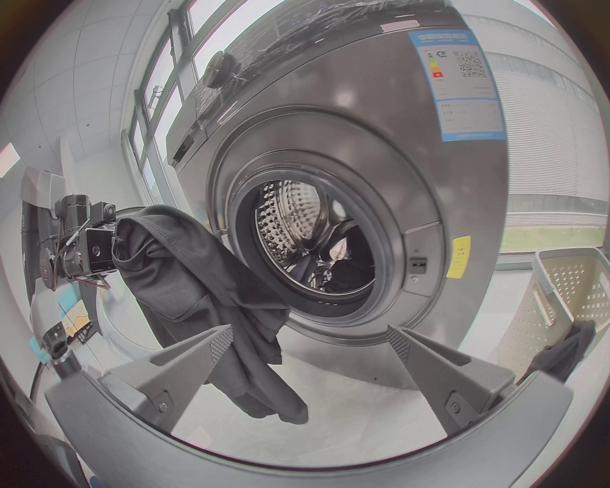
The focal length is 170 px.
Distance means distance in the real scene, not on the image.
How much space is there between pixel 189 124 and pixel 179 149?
0.081 meters

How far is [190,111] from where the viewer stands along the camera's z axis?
8.44 inches

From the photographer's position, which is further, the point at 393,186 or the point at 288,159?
the point at 288,159

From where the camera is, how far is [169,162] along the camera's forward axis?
1.041ft

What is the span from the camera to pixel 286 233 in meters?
0.617

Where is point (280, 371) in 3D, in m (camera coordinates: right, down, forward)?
(-0.096, 0.486, 0.530)

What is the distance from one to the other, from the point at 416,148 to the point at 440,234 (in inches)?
3.62

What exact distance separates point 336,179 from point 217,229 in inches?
12.18

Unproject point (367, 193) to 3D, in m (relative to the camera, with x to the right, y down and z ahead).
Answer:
(0.069, -0.057, 0.174)

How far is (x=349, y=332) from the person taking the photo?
311mm

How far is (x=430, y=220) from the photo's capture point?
147 mm

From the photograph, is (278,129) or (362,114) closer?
(362,114)

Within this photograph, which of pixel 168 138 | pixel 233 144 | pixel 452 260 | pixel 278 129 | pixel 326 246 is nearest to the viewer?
pixel 452 260

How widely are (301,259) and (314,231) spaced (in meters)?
0.115

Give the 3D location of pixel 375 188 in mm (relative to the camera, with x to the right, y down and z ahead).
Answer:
(77, -60, 166)

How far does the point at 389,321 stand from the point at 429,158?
0.810ft

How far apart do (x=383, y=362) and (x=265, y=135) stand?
19.11 inches

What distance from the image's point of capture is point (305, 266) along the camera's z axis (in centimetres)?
56.1

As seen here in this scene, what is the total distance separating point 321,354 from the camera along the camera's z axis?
41.8 centimetres

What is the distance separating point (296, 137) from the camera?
176mm

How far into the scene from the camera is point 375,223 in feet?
0.604

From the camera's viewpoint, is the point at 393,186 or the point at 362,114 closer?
the point at 362,114

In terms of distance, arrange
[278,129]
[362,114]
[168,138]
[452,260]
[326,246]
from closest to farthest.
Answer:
[362,114]
[452,260]
[278,129]
[168,138]
[326,246]
